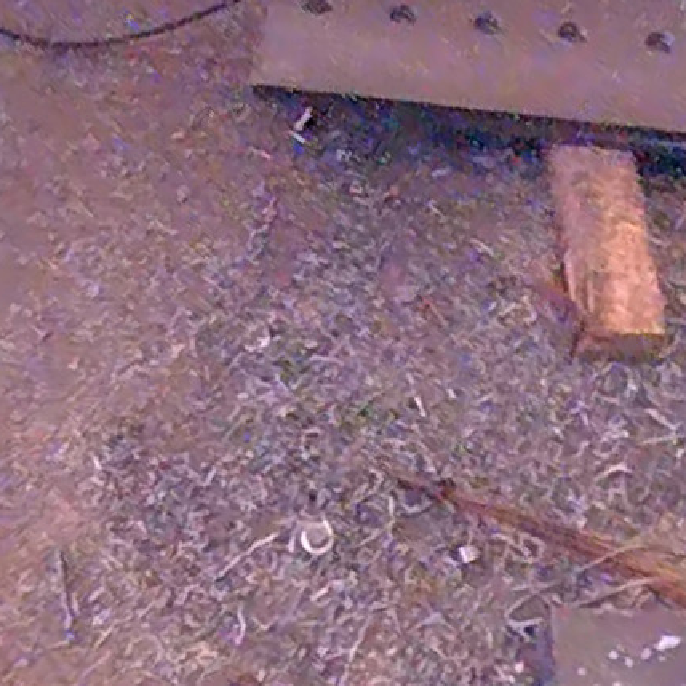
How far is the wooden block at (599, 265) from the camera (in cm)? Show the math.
Endpoints: (587, 146), (626, 360)
Actual size ≈ 18.8 cm
Size in the image = √((626 − 587)² + (360 − 146)²) = 218 px
Focal length ≈ 940 px
Distance from the camera = focal length × actual size ÷ size in the image = 940 × 18.8 ÷ 218 = 81.1 cm
